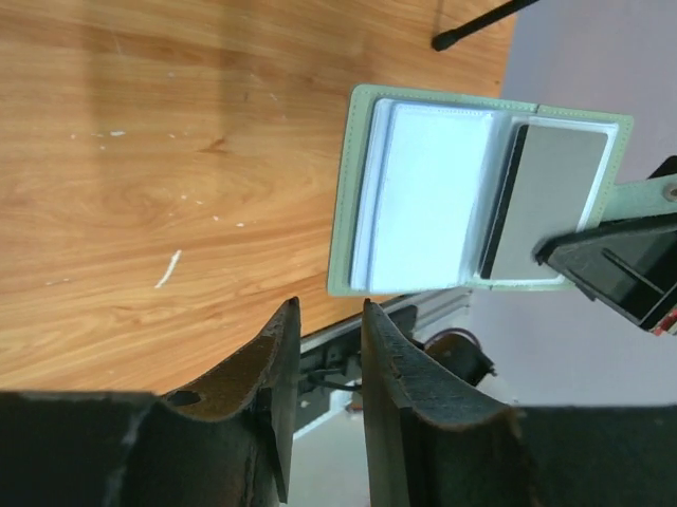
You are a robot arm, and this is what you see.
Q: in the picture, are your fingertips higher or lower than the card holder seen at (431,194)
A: lower
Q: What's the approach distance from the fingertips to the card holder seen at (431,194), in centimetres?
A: 8.4 centimeters
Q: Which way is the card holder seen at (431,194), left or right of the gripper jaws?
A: right
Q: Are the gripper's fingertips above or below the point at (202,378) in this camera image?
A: above
